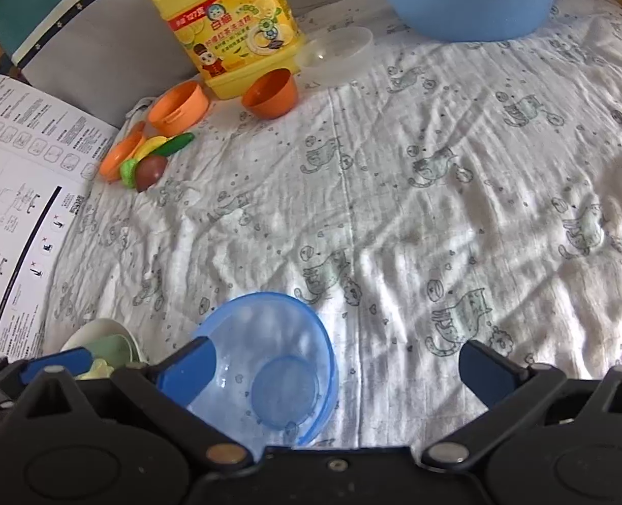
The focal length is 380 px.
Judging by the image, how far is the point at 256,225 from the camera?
32.7cm

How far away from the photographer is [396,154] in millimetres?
309

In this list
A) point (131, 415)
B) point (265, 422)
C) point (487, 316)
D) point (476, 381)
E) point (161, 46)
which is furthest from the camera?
point (161, 46)

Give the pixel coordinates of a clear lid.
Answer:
(337, 49)

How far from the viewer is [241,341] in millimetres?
268

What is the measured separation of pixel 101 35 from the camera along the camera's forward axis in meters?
0.549

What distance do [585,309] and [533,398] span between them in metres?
0.155

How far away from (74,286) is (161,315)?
0.209 m

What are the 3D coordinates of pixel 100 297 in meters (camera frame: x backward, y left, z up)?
(-0.378, 0.238, -0.050)

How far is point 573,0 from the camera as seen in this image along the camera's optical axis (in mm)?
325

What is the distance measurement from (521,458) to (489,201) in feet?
0.746

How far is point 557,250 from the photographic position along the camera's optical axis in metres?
0.203

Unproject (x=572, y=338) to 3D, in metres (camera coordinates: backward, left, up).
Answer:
(-0.172, -0.147, -0.049)

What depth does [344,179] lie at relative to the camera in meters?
0.318

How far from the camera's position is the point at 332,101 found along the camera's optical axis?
0.385 m

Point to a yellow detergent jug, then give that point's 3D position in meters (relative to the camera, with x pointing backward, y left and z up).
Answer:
(224, 23), at (-0.394, 0.110, 0.279)

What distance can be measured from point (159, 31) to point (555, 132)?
629 mm

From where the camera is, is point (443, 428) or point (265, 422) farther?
point (265, 422)

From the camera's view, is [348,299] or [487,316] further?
[348,299]
